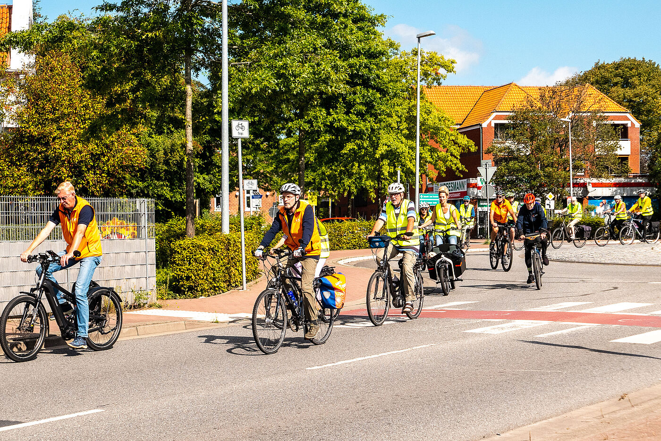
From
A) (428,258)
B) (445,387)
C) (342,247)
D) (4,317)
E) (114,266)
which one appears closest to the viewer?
(445,387)

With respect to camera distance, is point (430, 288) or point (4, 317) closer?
point (4, 317)

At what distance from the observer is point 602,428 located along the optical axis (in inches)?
185

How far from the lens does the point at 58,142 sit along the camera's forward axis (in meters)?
33.5

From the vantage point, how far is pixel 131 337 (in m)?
9.93

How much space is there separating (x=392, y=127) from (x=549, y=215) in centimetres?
1134

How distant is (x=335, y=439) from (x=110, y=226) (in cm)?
841

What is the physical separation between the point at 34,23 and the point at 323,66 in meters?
28.8

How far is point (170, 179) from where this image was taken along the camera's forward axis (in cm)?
4569

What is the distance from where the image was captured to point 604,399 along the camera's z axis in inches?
229

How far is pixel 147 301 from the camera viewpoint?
12711 mm

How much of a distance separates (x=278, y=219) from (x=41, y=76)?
2907 centimetres

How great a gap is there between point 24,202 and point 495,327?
24.3 ft

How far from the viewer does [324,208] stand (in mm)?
76625

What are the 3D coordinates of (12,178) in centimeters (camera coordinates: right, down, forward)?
(-1488, -196, 3347)

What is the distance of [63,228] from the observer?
8672 millimetres

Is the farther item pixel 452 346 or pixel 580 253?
pixel 580 253

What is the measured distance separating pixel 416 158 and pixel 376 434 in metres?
31.9

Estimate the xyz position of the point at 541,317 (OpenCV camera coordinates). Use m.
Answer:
(3.23, 1.49, 10.95)

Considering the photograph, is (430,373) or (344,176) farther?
(344,176)

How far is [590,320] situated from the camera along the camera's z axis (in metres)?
10.5

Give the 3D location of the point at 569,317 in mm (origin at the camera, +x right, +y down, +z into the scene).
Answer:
(3637, 1479, 10883)

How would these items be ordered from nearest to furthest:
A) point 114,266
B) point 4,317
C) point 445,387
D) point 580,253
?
point 445,387 < point 4,317 < point 114,266 < point 580,253
